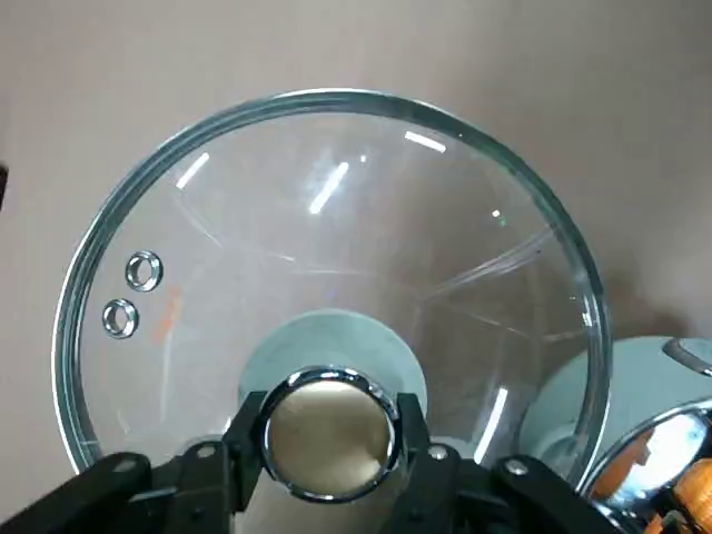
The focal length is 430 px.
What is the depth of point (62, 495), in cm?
9.0
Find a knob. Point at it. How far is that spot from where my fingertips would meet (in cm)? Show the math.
Where the fingertips would meet: at (335, 413), depth ≈ 15.6 cm
Knob: at (328, 433), depth ≈ 12.1 cm
Forward = object depth - fingertip depth = 12.1 - 15.6 = -3.5 cm
Right of the fingertips ≈ 0.0 cm
Down from the fingertips ≈ -0.6 cm
Total distance = sqrt(forward^2 + right^2 + down^2) = sqrt((-3.5)^2 + 0.0^2 + (-0.6)^2) = 3.6 cm
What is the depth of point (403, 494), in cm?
8.4
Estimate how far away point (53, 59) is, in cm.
41.2
